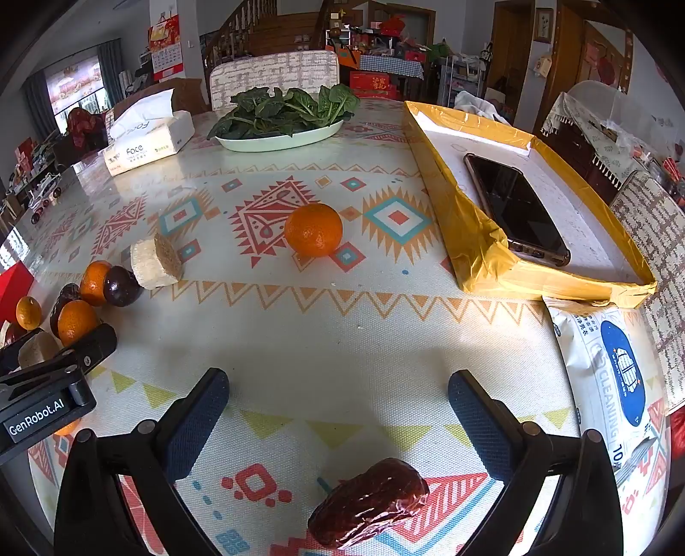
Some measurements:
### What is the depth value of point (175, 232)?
18.3 cm.

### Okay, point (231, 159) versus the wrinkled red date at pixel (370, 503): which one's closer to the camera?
The wrinkled red date at pixel (370, 503).

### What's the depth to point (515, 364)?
11.8 cm.

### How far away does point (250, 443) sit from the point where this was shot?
9.8 cm.

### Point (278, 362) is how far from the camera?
12.2 cm.

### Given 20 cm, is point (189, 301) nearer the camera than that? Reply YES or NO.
YES.

